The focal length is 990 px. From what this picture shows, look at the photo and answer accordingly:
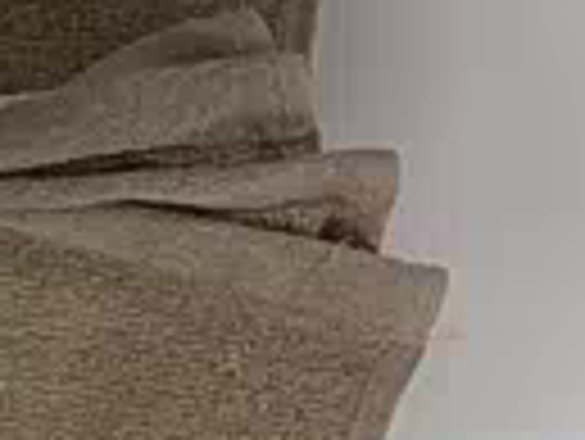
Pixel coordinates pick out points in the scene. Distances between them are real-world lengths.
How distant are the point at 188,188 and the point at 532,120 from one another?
0.131 meters

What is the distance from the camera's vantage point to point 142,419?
228mm

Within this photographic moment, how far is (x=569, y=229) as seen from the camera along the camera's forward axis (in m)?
0.303

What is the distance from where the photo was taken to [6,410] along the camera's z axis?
22.2cm

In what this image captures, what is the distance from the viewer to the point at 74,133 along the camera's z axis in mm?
196

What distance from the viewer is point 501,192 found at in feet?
0.963

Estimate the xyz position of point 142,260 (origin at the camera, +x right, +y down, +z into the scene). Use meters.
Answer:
(-0.032, 0.009, 0.212)

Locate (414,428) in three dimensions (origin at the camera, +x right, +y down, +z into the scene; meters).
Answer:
(0.036, 0.062, 0.296)

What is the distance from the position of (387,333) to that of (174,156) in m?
0.063

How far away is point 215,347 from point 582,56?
5.84 inches

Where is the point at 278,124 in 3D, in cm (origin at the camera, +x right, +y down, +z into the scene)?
(-0.3, -2.1, 21.2)

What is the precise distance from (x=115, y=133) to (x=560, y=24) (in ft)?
0.505

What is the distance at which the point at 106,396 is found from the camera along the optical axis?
0.226m

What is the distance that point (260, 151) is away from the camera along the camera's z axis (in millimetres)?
213

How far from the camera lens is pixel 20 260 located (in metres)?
0.214

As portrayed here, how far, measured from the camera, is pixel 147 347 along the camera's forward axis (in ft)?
0.735
